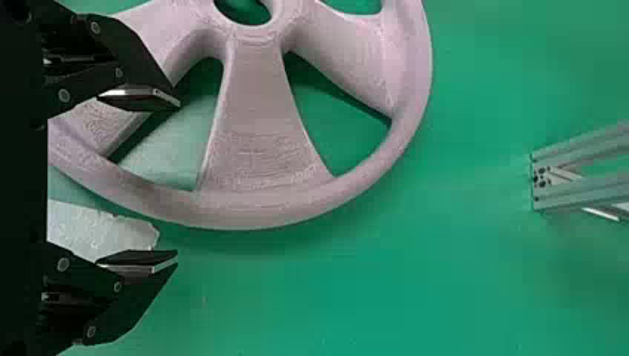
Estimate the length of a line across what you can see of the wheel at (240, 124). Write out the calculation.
Physical size ≈ 12.3 cm
Endpoints: (240, 25), (240, 229)
Size in pixels = 229 - 25 = 204 px
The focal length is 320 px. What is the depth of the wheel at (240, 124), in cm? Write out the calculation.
Depth = focal length * physical size / size in pixels = 320 * 12.3 / 204 = 19.3 cm
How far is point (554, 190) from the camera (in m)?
0.289
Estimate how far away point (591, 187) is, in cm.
26.0
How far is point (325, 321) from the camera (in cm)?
21.8
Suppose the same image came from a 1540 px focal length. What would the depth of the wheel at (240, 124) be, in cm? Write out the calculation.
Depth = focal length * physical size / size in pixels = 1540 * 12.3 / 204 = 92.9 cm
